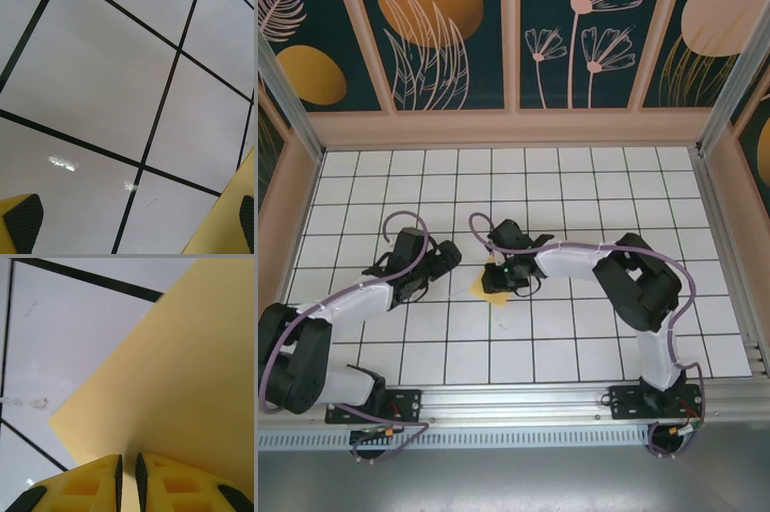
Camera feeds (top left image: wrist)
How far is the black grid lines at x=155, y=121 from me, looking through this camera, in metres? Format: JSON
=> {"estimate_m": 0.158}
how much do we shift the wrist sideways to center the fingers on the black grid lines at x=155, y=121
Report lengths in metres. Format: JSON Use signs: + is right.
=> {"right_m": 0.011}
